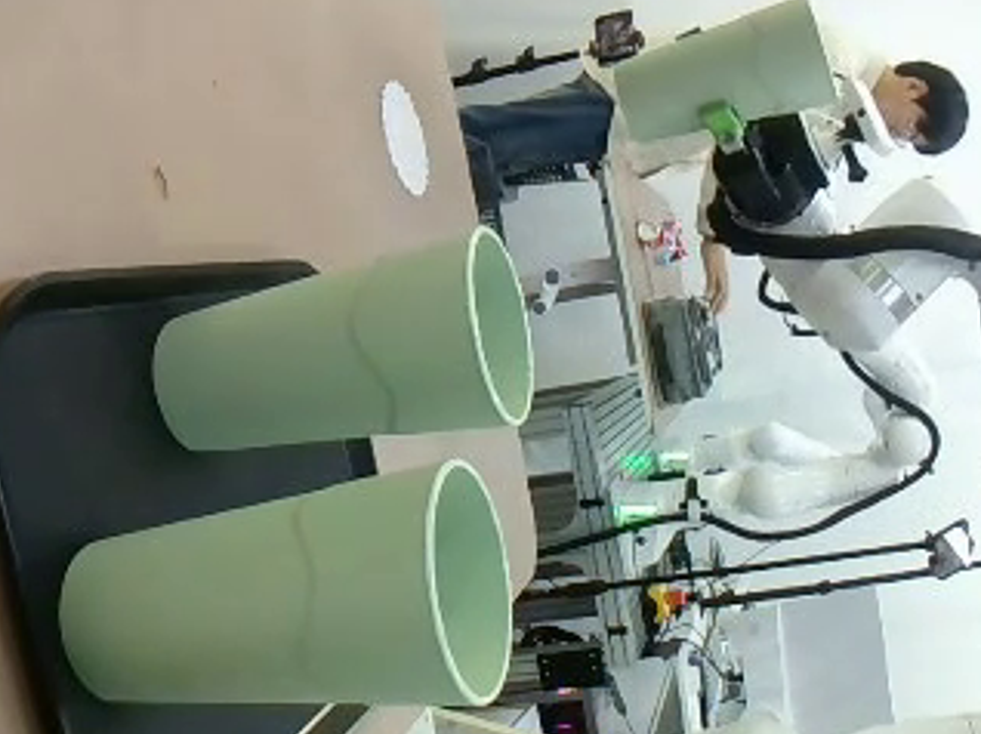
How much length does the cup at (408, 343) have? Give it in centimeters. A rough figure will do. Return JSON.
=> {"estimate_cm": 16}
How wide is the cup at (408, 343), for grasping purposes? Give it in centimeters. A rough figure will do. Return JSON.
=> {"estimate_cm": 7}
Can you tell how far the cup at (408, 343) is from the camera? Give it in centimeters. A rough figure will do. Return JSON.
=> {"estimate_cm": 42}
